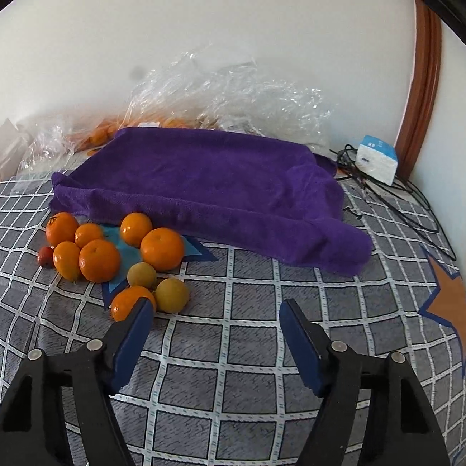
Put a dot at the midpoint of the small red fruit @ (45, 259) and the yellow-green fruit @ (172, 293): is the yellow-green fruit @ (172, 293) to the dot's right or left? right
If the image were flipped so that left becomes right, which side of the yellow-green fruit @ (172, 293) would the small red fruit @ (45, 259) be on, left or right? right
